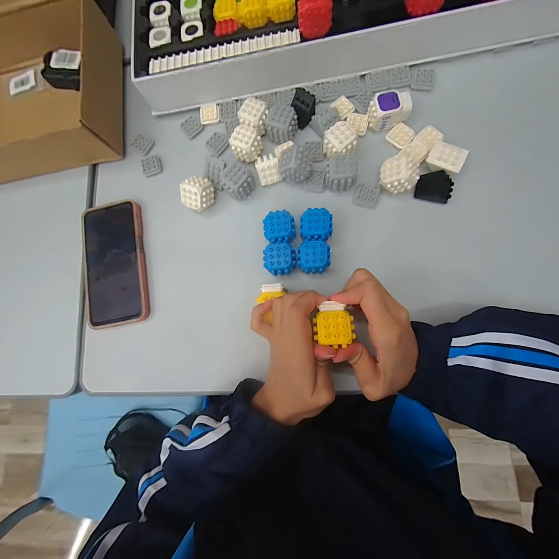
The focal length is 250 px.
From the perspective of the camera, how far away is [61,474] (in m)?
0.59

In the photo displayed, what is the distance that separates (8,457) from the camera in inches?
37.94

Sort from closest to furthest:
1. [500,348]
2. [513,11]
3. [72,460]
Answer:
[500,348] → [513,11] → [72,460]

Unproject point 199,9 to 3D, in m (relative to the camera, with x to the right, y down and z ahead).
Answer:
(-0.108, -0.361, 0.334)

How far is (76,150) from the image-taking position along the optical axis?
0.35 m

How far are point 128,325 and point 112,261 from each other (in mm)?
88

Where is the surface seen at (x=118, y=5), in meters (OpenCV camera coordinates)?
(-0.270, -0.459, 0.418)

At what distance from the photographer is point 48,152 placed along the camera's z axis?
346mm

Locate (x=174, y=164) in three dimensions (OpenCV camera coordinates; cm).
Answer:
(-15.1, -16.5, 35.9)

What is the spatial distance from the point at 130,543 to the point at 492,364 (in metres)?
0.36

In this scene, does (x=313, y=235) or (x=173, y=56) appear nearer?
(x=313, y=235)

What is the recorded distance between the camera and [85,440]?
1.989 ft

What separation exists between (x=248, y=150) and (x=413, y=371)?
1.002ft

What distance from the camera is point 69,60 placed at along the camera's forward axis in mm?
370

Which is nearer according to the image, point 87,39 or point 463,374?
point 463,374

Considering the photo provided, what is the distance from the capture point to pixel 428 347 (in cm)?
23.8

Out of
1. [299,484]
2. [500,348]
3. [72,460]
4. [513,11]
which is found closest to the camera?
[500,348]

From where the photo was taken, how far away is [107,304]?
328mm

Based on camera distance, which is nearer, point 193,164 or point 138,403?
point 193,164

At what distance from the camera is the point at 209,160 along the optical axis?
31.9 centimetres

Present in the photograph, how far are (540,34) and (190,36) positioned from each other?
1.450 feet

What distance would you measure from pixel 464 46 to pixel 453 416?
0.47m

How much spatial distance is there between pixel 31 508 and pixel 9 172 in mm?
713
